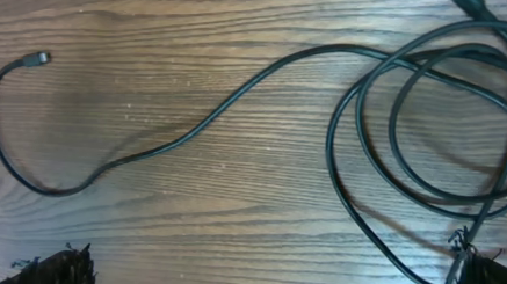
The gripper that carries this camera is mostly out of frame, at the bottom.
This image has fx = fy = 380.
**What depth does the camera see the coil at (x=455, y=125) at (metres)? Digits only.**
0.226

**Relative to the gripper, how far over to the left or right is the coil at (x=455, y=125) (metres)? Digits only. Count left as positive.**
-0.107

